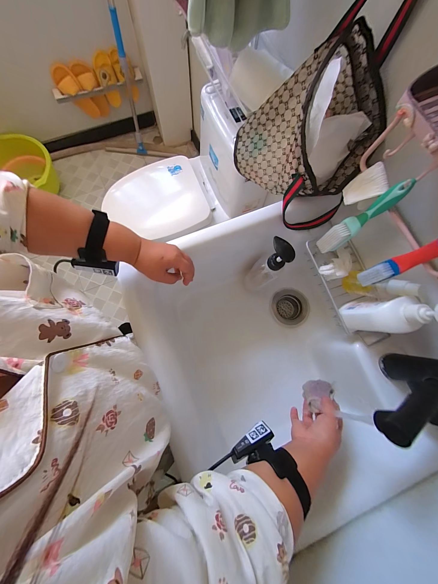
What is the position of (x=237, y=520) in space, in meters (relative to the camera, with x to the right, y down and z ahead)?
(0.019, 0.230, 0.217)

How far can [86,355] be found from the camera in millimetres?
223

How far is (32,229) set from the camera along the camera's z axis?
27.3cm

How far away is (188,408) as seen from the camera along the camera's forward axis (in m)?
0.558

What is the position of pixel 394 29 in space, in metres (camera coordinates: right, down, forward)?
(0.254, -0.380, 0.312)

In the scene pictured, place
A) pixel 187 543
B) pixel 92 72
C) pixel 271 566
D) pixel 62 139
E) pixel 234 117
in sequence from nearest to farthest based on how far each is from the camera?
pixel 187 543 → pixel 271 566 → pixel 234 117 → pixel 92 72 → pixel 62 139

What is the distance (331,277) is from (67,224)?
49.4cm

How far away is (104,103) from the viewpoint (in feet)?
3.993

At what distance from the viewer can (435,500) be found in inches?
13.38

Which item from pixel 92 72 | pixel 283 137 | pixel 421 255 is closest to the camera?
pixel 421 255

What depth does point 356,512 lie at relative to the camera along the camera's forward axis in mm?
352

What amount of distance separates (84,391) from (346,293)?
529 millimetres

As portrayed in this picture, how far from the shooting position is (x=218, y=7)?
37.6cm

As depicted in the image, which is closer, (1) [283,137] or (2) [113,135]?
(1) [283,137]

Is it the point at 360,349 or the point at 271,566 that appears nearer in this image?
the point at 271,566

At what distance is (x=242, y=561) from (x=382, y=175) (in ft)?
1.662

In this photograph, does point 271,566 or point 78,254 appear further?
point 78,254

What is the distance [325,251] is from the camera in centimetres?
45.6

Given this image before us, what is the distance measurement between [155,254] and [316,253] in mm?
369

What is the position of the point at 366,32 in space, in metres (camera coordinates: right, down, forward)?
(0.226, -0.398, 0.330)

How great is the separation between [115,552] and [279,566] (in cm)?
17.7

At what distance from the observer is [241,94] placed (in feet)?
1.855

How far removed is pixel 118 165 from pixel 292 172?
1.460 m
